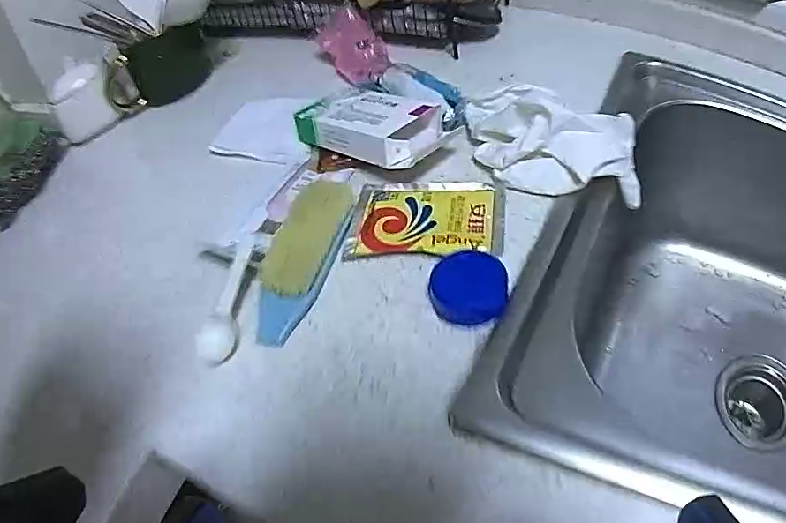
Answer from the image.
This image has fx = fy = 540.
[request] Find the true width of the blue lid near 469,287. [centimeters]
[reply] 4.2 cm
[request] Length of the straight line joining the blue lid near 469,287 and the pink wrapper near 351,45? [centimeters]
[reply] 28.6 cm
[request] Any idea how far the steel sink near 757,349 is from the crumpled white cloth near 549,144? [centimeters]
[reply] 30.6 cm
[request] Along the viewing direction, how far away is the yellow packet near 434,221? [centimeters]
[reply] 32.2 cm
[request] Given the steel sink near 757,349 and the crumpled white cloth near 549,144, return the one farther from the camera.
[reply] the steel sink
